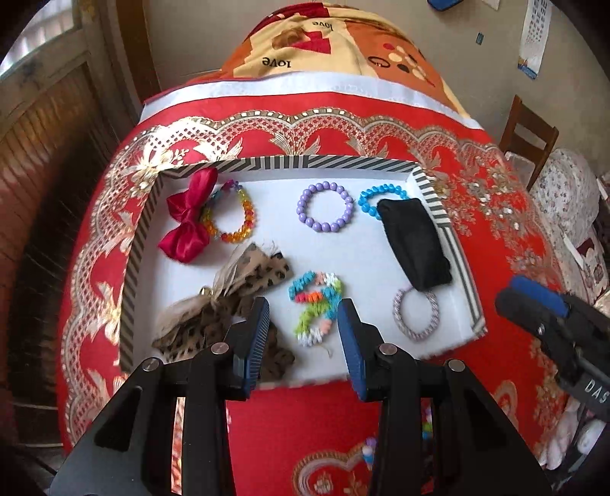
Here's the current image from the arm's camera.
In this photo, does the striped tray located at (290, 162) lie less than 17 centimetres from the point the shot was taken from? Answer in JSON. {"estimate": false}
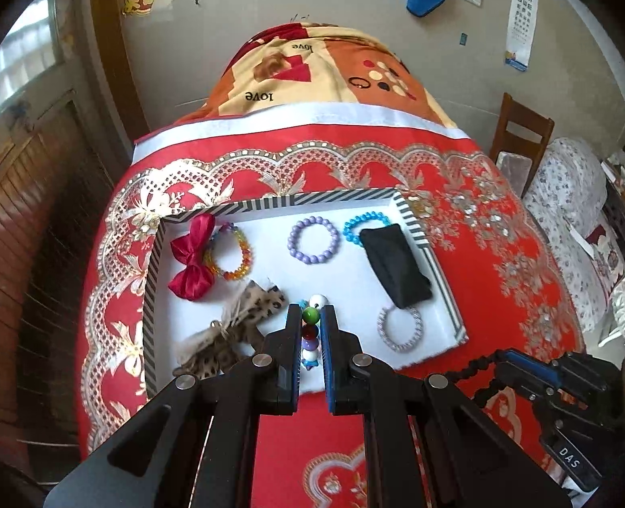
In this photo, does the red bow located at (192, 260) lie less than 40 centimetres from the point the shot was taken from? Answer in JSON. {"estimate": true}
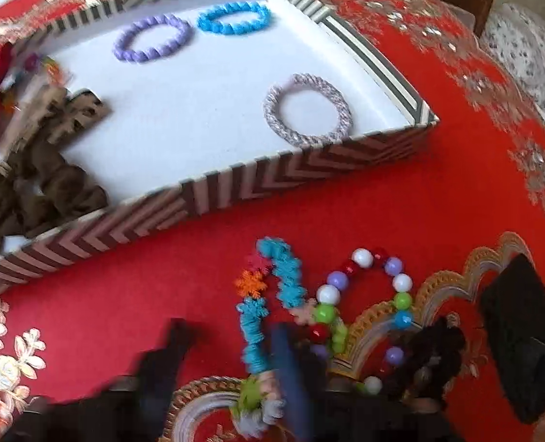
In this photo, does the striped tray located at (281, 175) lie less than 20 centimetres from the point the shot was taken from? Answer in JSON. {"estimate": true}
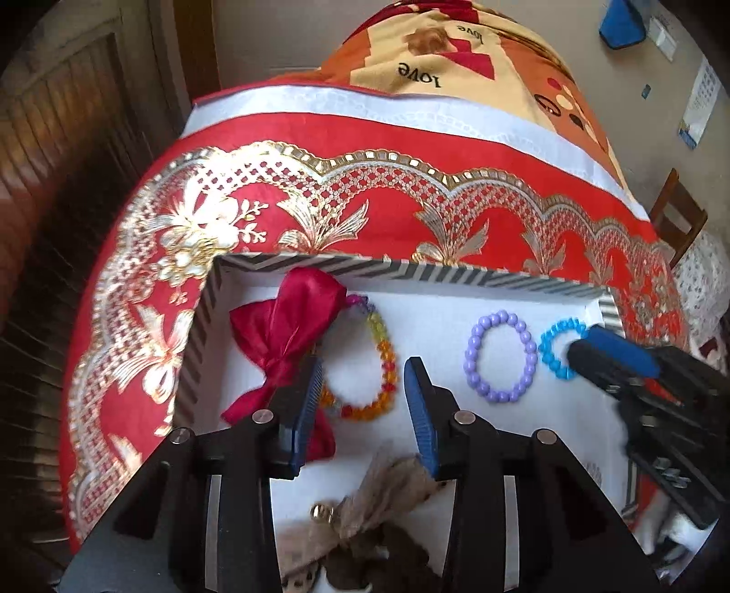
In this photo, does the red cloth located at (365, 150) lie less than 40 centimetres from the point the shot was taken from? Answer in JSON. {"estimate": true}
